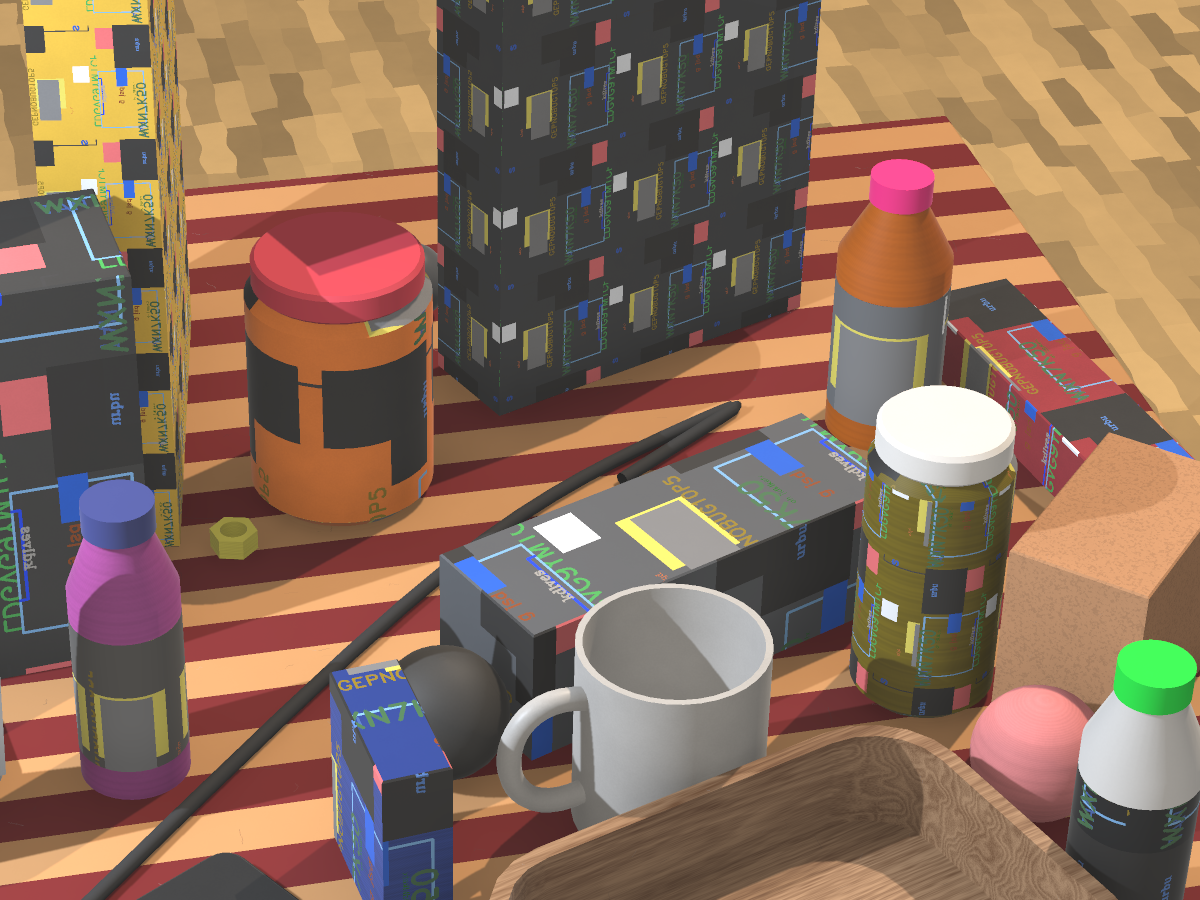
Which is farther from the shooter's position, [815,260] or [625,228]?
[815,260]

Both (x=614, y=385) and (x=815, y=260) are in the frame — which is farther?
(x=815, y=260)

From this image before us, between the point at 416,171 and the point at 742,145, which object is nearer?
the point at 742,145

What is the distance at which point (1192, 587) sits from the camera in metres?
1.354

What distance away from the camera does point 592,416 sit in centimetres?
157.2

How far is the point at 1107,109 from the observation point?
3487 mm

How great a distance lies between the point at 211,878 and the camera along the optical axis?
50.08 inches

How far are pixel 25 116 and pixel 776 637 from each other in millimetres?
2164

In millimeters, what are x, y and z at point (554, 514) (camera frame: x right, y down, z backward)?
(-20, 28, -1385)

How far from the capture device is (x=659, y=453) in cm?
153.5

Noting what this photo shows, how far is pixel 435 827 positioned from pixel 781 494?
0.853 feet

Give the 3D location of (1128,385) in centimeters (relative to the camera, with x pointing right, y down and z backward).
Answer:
(26.7, -3.3, -160.8)

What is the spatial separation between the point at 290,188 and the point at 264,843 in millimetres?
545

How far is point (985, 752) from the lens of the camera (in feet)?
4.276

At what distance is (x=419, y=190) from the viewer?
1.755m

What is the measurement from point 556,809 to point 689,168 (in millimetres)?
397

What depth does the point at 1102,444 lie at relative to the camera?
4.549ft

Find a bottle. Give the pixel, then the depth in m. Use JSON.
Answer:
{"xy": [888, 301], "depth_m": 1.504}
